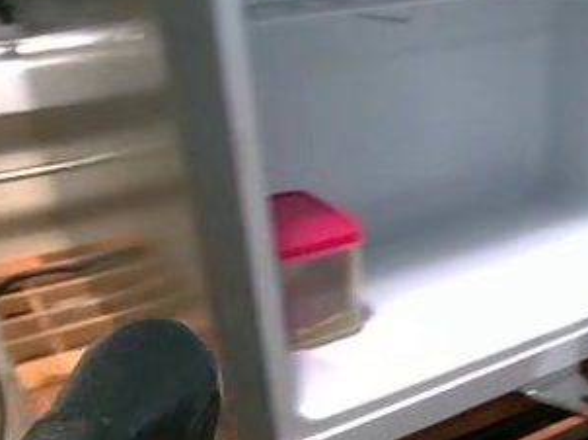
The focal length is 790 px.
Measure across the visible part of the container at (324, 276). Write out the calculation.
Real size ≈ 9.3 cm
Edges: (315, 196), (331, 339)
Size in pixels = √((331 − 315)² + (339 − 196)²) = 144 px
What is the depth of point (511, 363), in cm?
47.9
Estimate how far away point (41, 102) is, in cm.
61.1
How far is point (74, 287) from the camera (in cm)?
66.1
